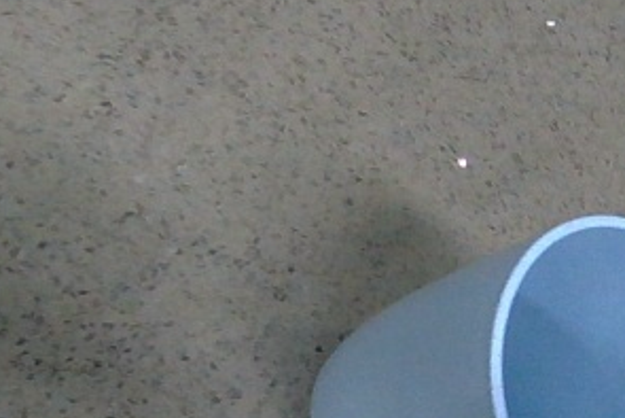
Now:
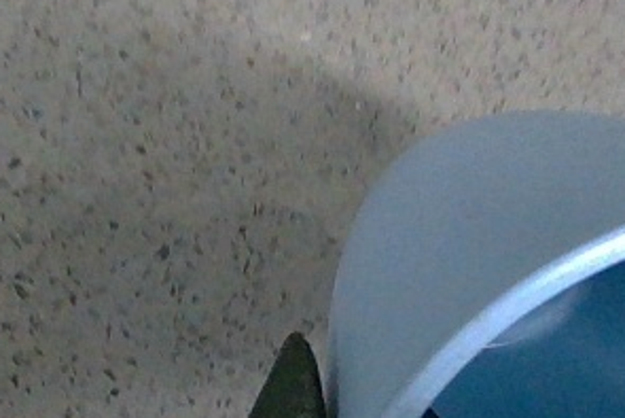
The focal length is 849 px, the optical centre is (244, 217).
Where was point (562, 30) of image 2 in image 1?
out of view
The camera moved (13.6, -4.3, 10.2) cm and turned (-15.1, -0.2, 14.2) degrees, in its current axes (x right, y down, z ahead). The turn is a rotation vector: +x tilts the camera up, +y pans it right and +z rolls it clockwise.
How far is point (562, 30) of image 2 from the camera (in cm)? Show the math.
In image 1: out of view, so can't triangulate
Estimated depth ≈ 25.6 cm
